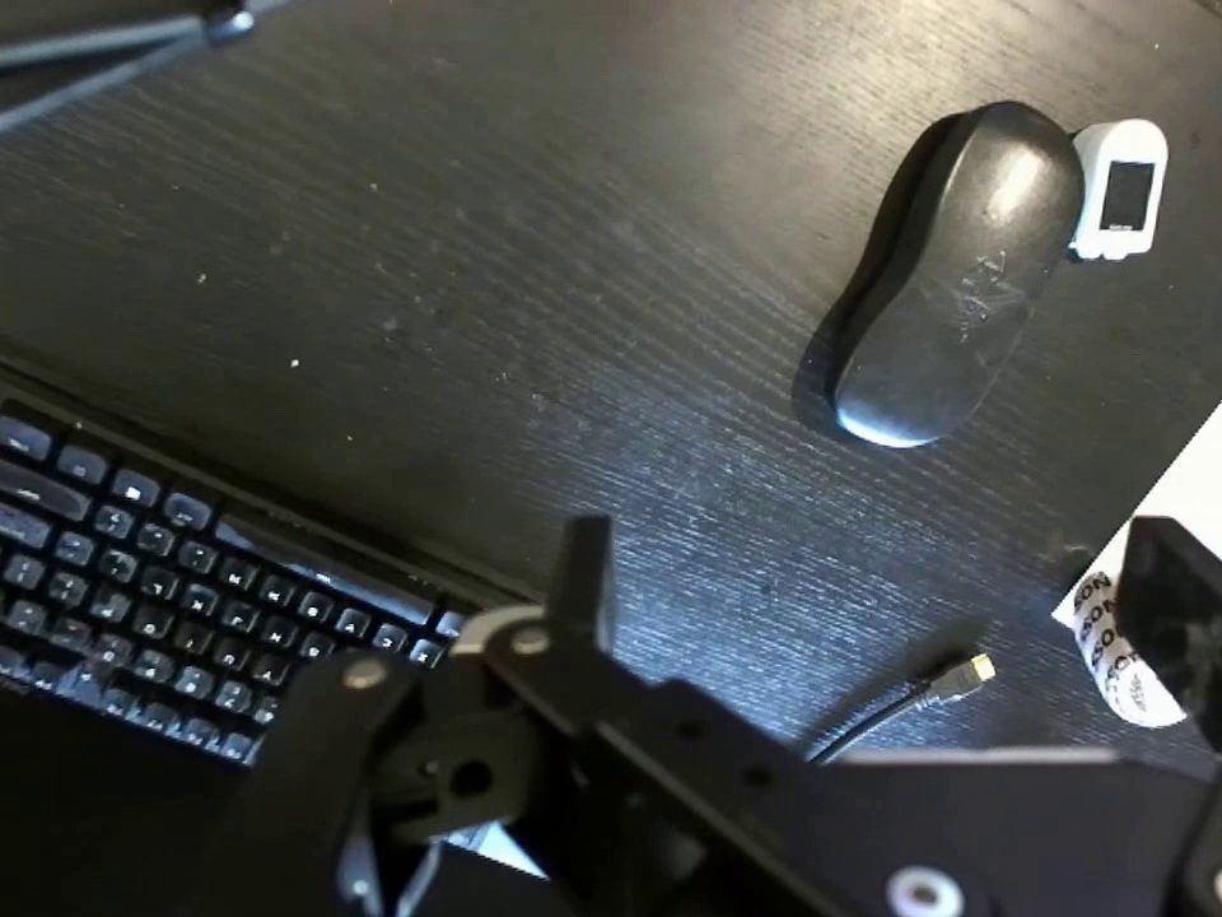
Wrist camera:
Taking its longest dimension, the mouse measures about 6.7 in.
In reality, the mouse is 3.0 in wide.
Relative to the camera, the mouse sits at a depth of 17.4 in.
